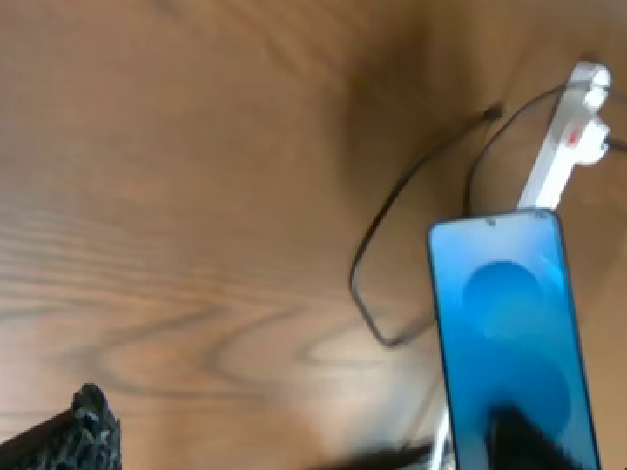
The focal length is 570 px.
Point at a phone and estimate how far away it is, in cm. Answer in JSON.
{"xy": [514, 364], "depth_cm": 30.4}
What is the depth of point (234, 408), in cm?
47.5
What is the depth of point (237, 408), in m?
0.479
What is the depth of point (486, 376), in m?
0.305
